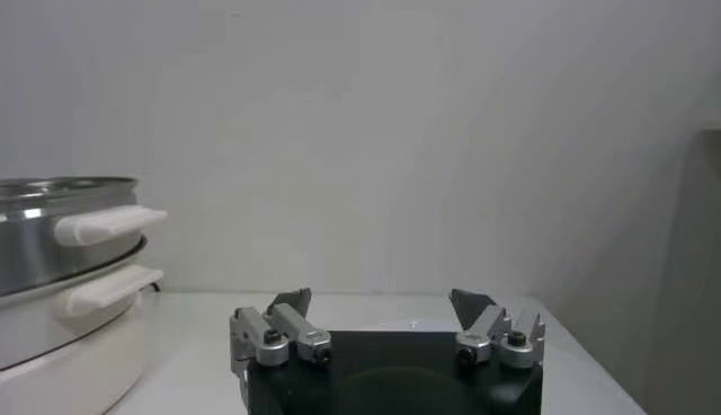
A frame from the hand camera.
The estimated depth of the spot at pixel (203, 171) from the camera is 63.7 centimetres.
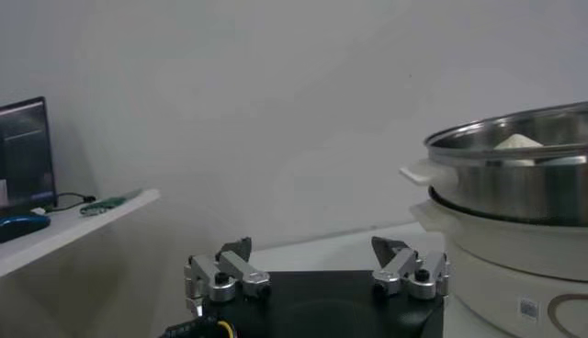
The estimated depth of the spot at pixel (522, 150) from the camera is 27.4 centimetres.
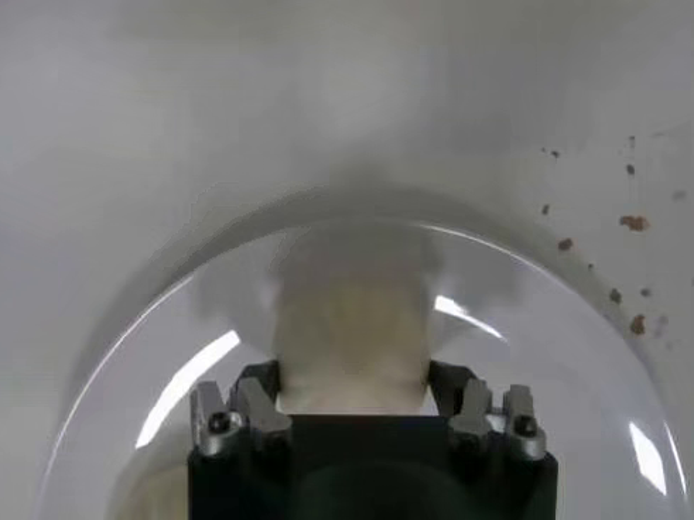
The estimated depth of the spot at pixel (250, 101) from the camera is 24.7 centimetres.
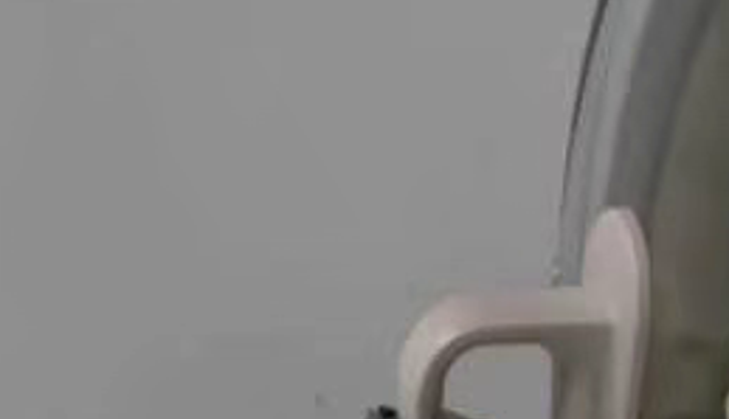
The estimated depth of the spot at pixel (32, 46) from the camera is 48.2 centimetres.
